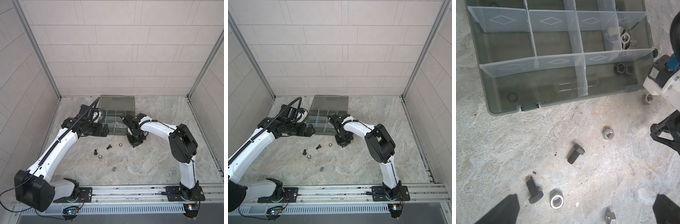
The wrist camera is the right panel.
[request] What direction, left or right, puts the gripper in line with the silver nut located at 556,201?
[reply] left
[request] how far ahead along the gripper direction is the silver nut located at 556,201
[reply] 11.9 cm
